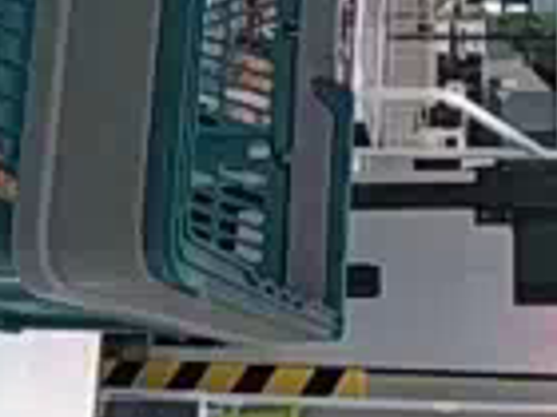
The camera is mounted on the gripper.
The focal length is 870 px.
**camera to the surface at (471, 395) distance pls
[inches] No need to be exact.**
87

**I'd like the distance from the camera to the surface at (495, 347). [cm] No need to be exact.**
222

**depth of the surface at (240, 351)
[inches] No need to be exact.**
95

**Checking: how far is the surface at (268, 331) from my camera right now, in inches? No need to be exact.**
18

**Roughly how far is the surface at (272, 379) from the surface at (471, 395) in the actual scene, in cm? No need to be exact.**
53

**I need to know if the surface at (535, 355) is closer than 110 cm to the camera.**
No

